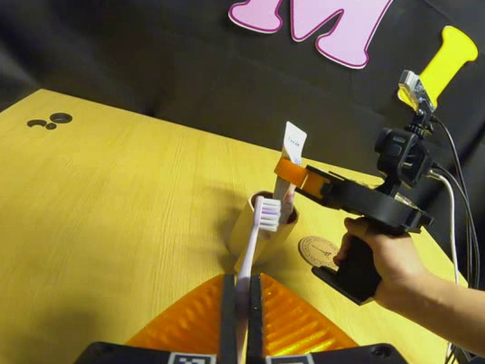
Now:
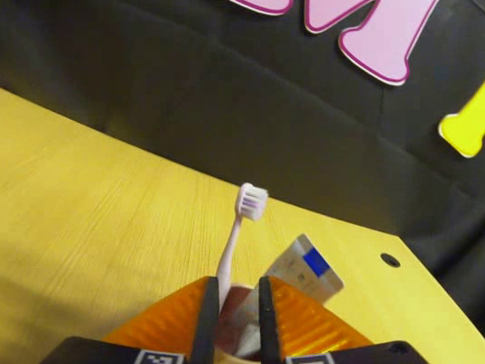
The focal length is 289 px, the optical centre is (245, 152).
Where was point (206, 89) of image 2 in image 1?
[230, 83]
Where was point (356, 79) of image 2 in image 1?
[330, 67]
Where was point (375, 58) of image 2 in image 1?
[342, 52]
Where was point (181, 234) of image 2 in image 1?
[229, 177]
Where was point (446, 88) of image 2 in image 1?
[401, 66]
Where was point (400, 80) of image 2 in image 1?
[362, 65]
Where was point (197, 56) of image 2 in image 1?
[222, 62]
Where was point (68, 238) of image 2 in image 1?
[167, 185]
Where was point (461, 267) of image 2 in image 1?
[439, 202]
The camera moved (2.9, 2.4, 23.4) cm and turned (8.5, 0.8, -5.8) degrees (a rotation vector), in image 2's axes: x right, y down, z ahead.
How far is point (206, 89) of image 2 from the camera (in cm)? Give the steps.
Same point in image 1: (230, 83)
Lens distortion: too large to triangulate
Depth ≈ 43.6 cm
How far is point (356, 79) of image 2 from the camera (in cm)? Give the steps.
Same point in image 1: (330, 67)
Lens distortion: too large to triangulate
Depth ≈ 42.8 cm
